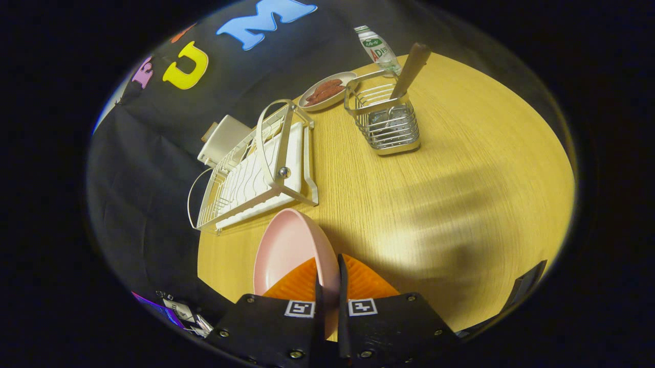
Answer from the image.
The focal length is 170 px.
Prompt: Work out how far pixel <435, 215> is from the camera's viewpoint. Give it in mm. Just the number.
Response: 150

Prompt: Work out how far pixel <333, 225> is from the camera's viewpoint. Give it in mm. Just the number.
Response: 216

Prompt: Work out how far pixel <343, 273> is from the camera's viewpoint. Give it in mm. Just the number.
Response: 101

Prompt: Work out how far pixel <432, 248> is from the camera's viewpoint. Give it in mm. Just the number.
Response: 136

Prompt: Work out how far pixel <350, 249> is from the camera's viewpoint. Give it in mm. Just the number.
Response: 185

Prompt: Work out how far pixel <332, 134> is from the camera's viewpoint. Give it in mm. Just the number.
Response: 320

